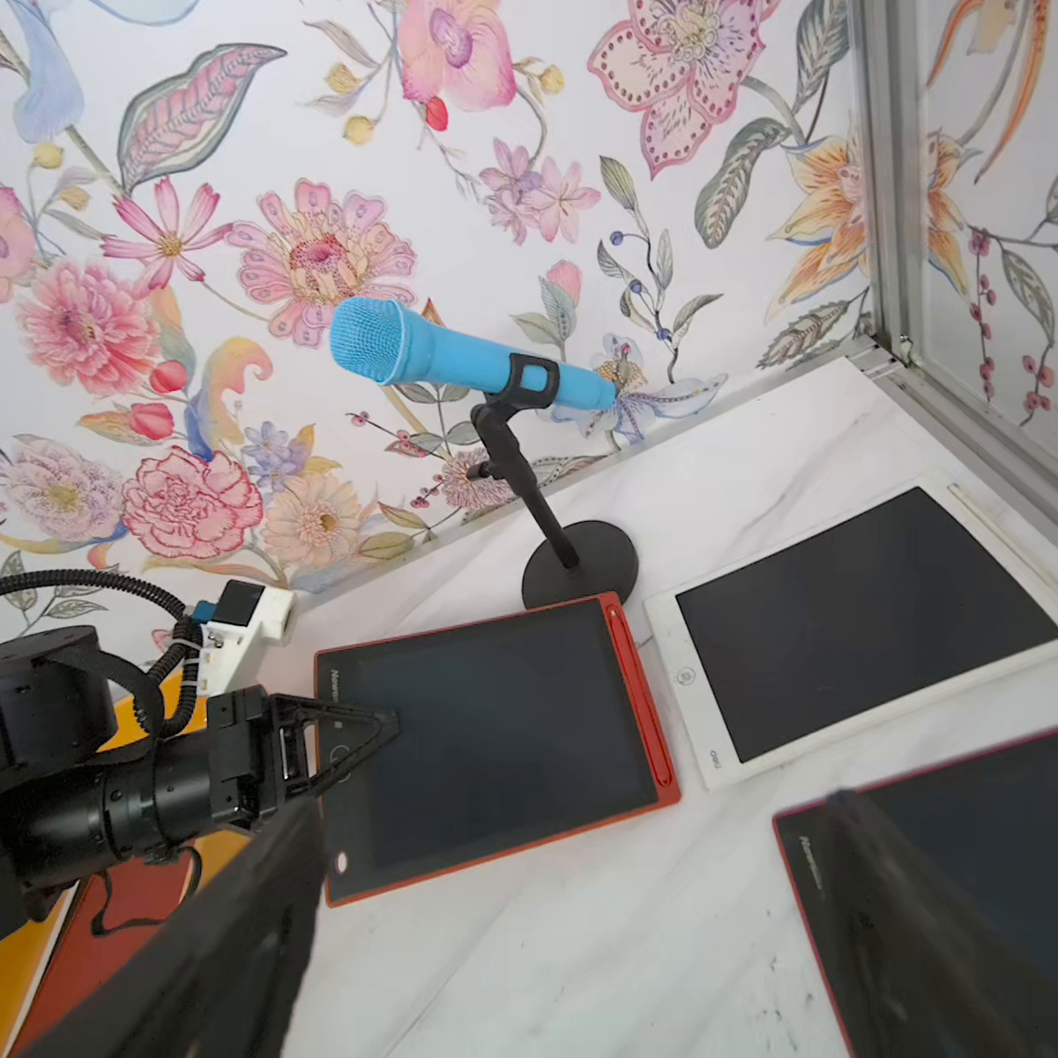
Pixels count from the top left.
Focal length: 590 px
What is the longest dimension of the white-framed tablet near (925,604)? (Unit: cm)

25.8 cm

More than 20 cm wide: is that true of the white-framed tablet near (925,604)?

Nope

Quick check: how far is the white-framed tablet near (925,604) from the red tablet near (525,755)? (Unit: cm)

29.2 cm

